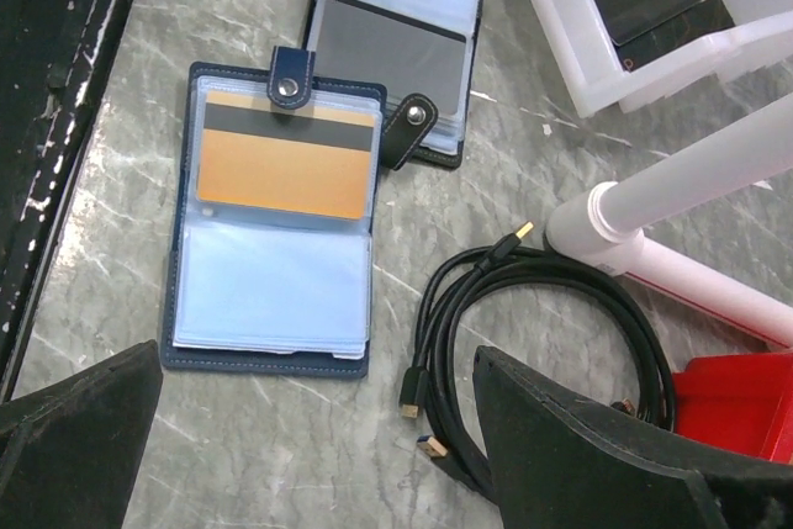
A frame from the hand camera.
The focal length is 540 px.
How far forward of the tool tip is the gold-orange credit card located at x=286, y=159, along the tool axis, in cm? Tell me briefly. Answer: Looks like 15 centimetres.
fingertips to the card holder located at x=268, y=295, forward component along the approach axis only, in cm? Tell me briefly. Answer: 9 centimetres or so.
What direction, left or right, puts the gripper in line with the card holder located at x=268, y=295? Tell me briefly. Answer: Left.
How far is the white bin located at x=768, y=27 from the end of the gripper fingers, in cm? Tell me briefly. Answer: 32 centimetres away.
